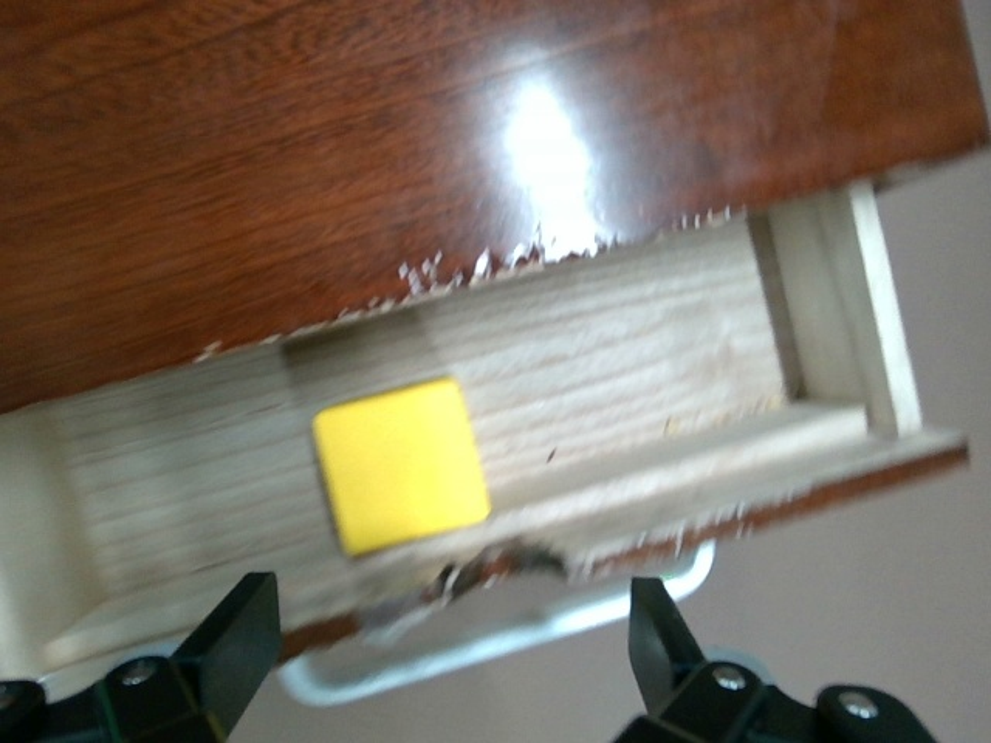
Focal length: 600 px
Give me the depth of the block.
20.2 cm
Is the block small enough across to fit a 10 cm opening? True or false?
True
What's the distance between the handle located at (513, 644) and the block located at (403, 465)?
8.7 cm
Depth to the handle, please.
23.0 cm
